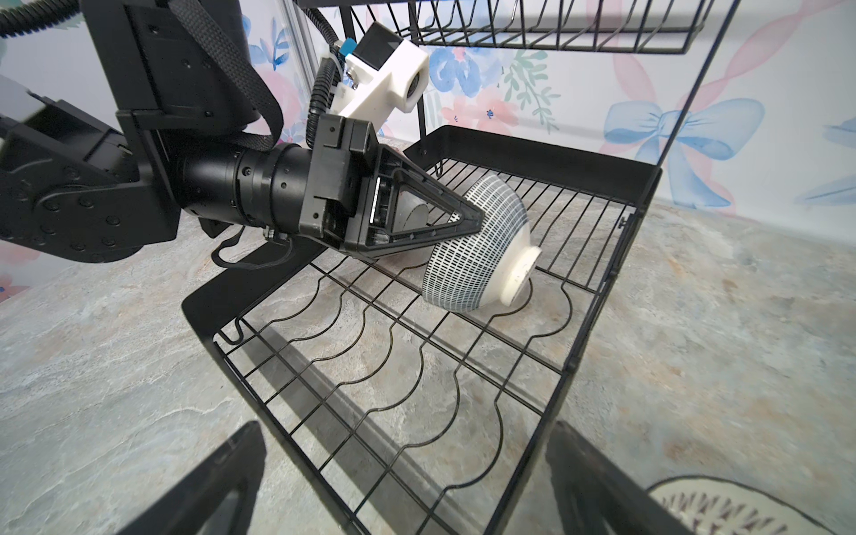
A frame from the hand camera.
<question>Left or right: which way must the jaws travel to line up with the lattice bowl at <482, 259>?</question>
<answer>Right</answer>
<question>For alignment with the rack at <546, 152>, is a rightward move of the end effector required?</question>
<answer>Yes</answer>
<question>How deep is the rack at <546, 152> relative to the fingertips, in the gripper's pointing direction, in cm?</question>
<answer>34.3 centimeters</answer>
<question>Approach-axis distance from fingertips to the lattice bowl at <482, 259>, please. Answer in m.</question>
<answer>0.126 meters</answer>
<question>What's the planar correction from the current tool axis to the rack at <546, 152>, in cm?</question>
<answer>17.2 centimeters to the right / 4.0 centimeters up</answer>
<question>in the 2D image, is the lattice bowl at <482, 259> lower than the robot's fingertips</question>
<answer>No</answer>
